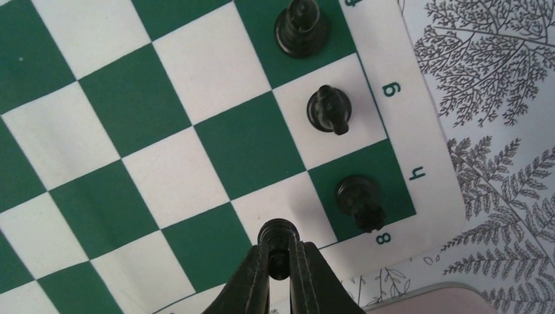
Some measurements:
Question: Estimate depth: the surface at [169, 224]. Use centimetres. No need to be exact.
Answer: 13 centimetres

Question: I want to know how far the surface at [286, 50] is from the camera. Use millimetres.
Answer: 107 millimetres

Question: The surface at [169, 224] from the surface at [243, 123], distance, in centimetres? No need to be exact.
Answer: 6 centimetres

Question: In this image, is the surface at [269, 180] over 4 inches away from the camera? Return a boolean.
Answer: true

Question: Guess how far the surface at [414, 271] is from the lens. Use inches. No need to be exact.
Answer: 5 inches

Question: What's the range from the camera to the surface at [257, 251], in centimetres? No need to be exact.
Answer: 8 centimetres

